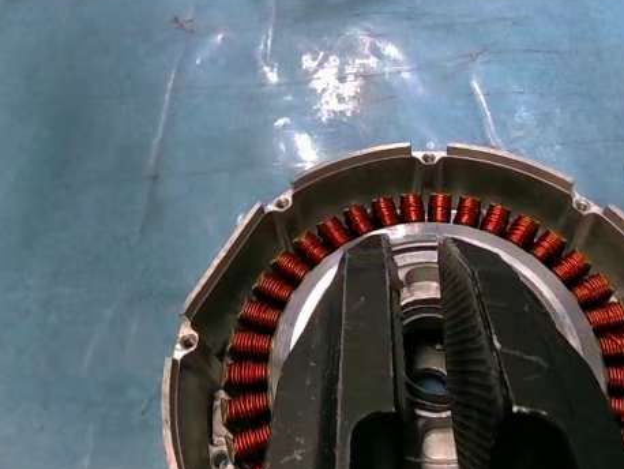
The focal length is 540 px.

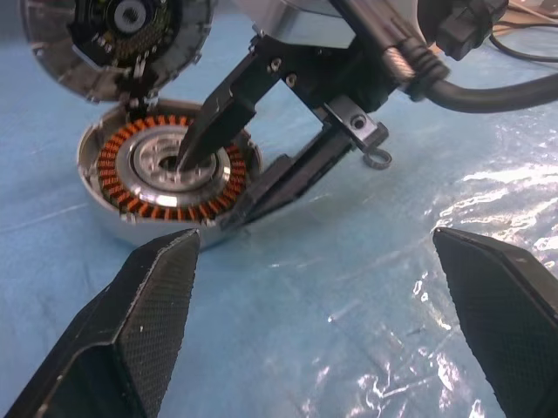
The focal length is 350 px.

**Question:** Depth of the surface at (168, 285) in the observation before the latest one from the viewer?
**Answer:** 13.6 centimetres

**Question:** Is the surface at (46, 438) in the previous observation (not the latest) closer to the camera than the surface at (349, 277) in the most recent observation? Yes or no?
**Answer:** Yes

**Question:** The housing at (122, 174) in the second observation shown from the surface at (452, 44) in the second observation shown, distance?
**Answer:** 16.0 centimetres

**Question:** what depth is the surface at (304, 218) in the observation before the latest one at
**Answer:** 12.0 centimetres

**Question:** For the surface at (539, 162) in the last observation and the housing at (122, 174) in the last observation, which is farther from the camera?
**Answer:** The surface at (539, 162) in the last observation

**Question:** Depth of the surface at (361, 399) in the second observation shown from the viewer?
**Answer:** 13.6 centimetres

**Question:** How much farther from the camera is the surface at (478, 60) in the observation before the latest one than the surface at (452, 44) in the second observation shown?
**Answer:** 3.8 centimetres

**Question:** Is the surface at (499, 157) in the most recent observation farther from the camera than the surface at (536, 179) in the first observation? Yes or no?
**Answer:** Yes

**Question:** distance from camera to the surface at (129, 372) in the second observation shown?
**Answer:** 6.0 centimetres

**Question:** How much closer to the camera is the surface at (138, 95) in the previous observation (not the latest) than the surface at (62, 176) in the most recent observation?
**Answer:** 3.1 centimetres

